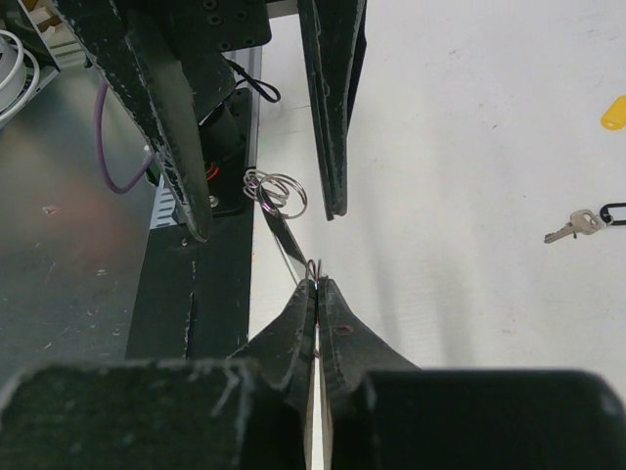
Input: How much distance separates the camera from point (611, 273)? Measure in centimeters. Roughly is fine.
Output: 35 centimeters
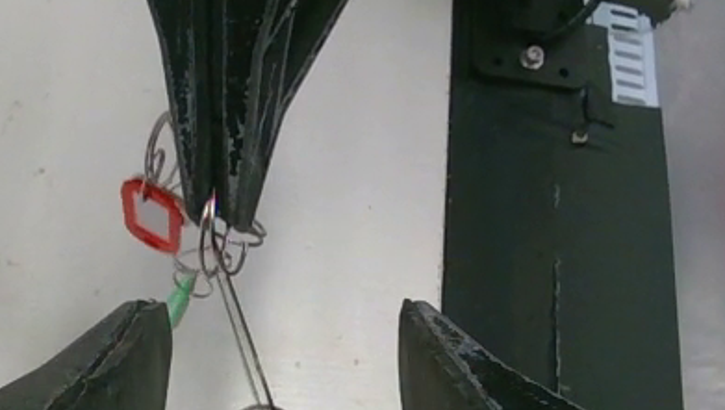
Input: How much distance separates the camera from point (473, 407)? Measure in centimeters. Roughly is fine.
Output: 9 centimeters
